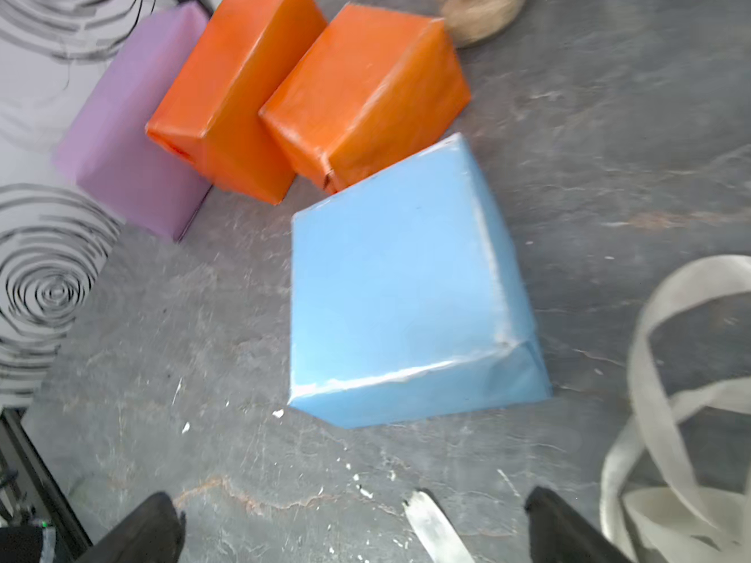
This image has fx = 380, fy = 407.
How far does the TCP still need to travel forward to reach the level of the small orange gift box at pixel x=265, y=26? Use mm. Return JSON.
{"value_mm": 359}
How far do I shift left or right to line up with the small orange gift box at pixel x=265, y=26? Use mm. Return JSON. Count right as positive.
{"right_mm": -83}
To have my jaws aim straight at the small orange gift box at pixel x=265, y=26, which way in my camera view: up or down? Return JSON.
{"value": "up"}
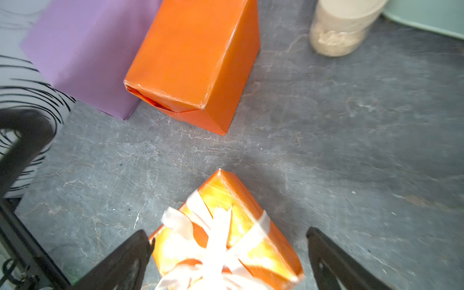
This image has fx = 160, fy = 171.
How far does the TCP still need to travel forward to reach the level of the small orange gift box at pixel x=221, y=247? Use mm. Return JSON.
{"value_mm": 45}
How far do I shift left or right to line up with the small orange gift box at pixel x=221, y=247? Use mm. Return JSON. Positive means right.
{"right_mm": -7}
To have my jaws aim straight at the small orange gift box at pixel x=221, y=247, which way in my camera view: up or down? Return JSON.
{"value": "down"}
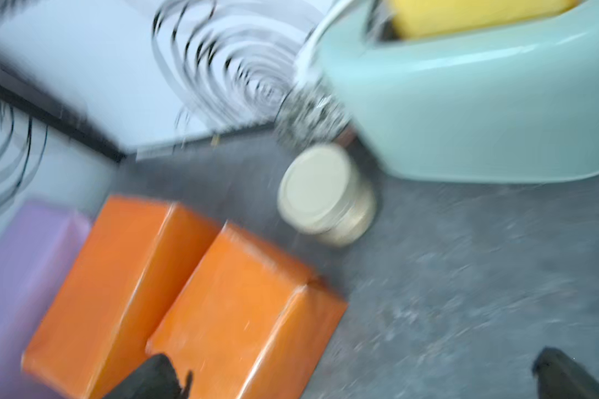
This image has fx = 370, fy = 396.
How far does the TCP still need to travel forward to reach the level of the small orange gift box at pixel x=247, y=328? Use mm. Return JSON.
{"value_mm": 155}
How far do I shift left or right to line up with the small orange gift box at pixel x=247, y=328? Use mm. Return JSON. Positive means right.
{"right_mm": -93}
